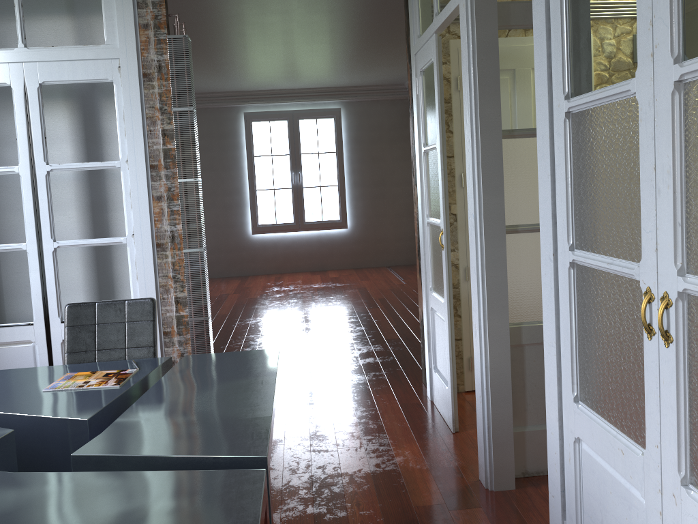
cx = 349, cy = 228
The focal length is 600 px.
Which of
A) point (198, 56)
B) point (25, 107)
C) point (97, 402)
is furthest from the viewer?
point (198, 56)

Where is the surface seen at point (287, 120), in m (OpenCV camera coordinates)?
(-0.99, -1.75, 9.82)

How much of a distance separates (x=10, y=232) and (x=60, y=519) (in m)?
2.77

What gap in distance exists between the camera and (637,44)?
135 cm

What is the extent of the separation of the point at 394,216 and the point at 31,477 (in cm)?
874

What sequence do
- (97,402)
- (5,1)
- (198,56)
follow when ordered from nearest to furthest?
(97,402) < (5,1) < (198,56)

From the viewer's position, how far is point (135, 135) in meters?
3.39

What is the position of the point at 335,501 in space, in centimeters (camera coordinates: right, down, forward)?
(-6, 122, 270)

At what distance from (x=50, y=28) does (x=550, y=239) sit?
327cm

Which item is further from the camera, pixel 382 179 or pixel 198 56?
pixel 382 179

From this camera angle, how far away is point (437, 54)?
3.21m

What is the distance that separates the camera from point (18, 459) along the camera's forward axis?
2.18m

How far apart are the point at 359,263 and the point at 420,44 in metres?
6.90

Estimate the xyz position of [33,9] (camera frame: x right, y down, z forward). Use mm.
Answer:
(-1901, -1315, 3640)

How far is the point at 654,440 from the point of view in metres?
1.38

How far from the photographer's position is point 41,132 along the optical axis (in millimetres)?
3358

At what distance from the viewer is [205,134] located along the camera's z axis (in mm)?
9830

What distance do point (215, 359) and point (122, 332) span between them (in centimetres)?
52

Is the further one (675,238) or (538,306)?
(538,306)

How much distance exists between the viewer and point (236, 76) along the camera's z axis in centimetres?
839

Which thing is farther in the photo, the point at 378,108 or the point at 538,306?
the point at 378,108

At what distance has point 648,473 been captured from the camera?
1.41 meters

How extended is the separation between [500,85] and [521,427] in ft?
5.18
